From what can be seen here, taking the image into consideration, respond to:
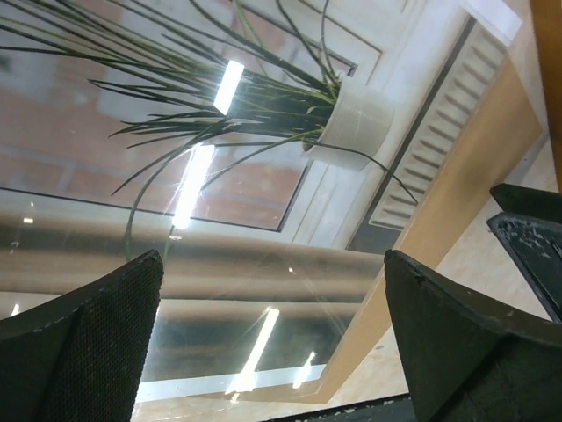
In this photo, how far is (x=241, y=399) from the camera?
0.944 feet

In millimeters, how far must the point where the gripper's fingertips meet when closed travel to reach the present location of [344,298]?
156

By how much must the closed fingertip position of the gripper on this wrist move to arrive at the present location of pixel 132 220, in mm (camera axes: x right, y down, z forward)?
(-67, -15, 28)

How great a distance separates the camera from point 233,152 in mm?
187

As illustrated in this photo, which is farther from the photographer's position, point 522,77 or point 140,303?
point 522,77

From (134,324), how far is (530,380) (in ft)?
0.338

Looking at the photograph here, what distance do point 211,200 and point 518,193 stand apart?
253 millimetres

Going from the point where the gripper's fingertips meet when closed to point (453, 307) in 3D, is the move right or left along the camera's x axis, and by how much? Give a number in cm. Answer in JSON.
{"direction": "right", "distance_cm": 4.6}

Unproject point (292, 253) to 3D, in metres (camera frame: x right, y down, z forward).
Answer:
(0.007, 0.027, 0.240)

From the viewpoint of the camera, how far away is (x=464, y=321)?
3.48 inches

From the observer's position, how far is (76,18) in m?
0.131

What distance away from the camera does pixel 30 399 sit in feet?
0.215

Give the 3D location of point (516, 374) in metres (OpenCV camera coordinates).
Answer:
(0.044, 0.030, 0.070)

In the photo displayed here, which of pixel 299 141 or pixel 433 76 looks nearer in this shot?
pixel 299 141

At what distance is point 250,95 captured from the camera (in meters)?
0.177

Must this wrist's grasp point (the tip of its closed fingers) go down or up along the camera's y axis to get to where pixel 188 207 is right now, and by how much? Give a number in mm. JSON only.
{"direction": "up", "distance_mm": 21}

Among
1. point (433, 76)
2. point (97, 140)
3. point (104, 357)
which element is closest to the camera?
point (104, 357)

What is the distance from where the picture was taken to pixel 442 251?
325 millimetres

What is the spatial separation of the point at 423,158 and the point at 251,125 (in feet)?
0.431

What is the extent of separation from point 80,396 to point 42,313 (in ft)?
0.068

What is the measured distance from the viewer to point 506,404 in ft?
0.242

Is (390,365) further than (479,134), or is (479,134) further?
(390,365)

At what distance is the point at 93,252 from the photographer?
0.576 feet

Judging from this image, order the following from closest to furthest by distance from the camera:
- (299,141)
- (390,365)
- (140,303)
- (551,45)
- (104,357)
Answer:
(104,357), (140,303), (299,141), (551,45), (390,365)

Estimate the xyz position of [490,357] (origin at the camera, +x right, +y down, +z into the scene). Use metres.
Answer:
(0.043, 0.030, 0.079)

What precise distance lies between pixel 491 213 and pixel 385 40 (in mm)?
208

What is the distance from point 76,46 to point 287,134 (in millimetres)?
101
